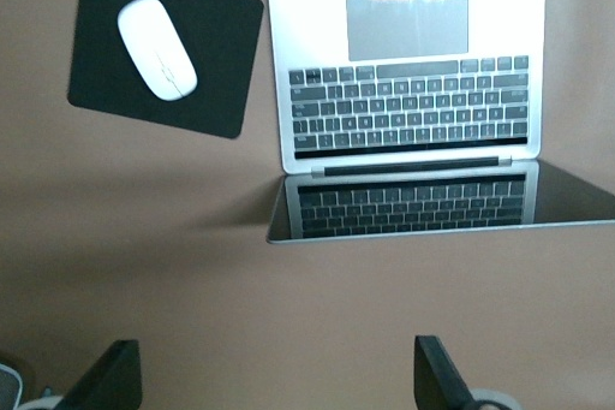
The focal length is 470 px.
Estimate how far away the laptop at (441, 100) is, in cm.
53.8
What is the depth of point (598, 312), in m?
0.59
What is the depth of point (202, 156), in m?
0.55
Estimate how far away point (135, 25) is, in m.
0.51
